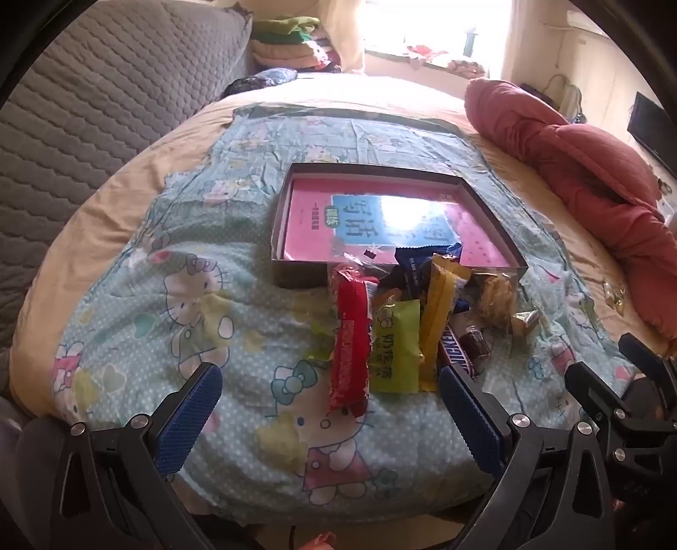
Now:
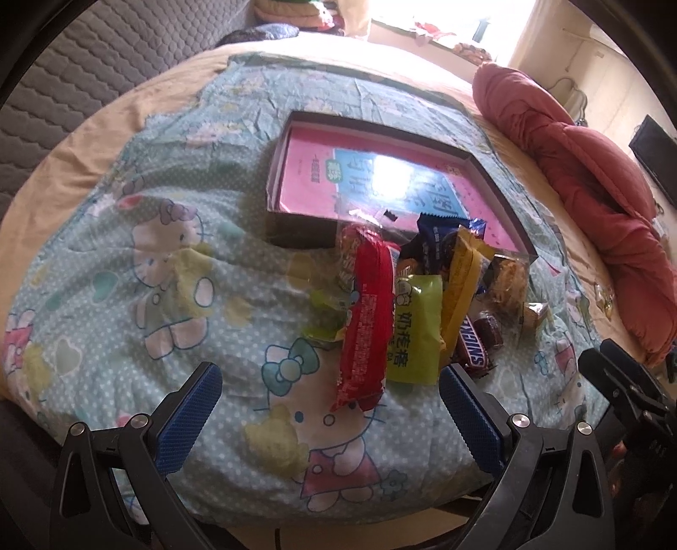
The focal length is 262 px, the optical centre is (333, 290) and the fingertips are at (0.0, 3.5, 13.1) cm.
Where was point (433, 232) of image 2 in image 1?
[409, 263]
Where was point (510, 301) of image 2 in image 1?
[496, 314]
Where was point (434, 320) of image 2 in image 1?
[413, 338]
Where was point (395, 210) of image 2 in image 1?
[384, 246]
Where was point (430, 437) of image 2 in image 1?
[417, 439]
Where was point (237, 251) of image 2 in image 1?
[250, 294]
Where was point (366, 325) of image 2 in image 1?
[347, 344]
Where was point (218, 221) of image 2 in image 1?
[233, 271]
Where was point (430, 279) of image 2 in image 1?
[408, 303]
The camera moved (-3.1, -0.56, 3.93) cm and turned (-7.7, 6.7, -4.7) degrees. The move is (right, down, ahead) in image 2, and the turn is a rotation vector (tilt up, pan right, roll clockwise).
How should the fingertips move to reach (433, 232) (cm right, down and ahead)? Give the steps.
In image 1: (409, 263)
Lens distortion: small
Corrected for the turn = (409, 263) rotated by (7.7, -6.7, 4.7) degrees = (381, 233)
Disparity in x = 381 - 433 = -52 px
Pixels from centre = 381 - 333 = 48 px
Depth = (focal length · move right - pixels from centre · move ahead) / disparity = (262 · (-3.1) - 48 · 3.93) / (-52) = (-812.2 - 188.64) / (-52) = -1000.84 / (-52) = 19.2 cm
Right of the camera ≈ 7.9 cm
Down from the camera ≈ -4.5 cm
Offset = (right, down, depth) - fingertips = (7.9, -4.5, 19.2) - (0.0, 3.5, 13.1) = (7.9, -8.0, 6.1) cm
Is that point where the fingertips would close? no
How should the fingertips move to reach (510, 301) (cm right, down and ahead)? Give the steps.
In image 1: (496, 314)
Lens distortion: too large to triangulate
Depth by eye ≈ 20.5 cm
Right of the camera ≈ 16.6 cm
Down from the camera ≈ 1.1 cm
Offset = (right, down, depth) - fingertips = (16.6, 1.1, 20.5) - (0.0, 3.5, 13.1) = (16.6, -2.4, 7.4) cm
Is that point where the fingertips would close? no
